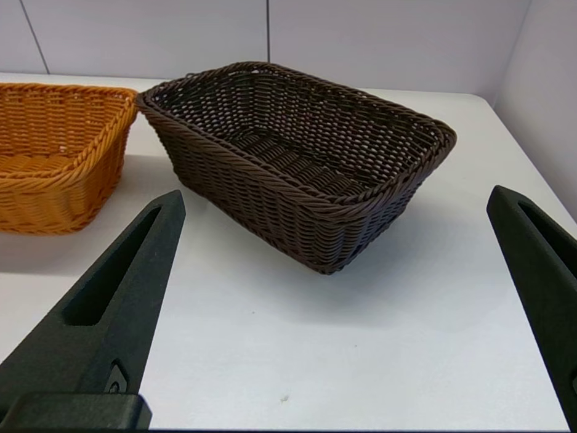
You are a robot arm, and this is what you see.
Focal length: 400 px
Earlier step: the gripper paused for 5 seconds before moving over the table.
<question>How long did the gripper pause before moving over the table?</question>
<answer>5 seconds</answer>
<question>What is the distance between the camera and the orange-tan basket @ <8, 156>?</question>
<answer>522mm</answer>
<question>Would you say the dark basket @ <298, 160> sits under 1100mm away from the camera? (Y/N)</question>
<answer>Y</answer>
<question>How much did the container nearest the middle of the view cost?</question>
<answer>The photo can't tell me its price.</answer>
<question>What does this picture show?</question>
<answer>A wrist or gripper camera view shows a dark brown woven basket and part of an orange-tan one on a white table, with black gripper fingers at the edges.</answer>
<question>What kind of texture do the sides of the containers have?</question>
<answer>They have a woven, wicker-like texture.</answer>
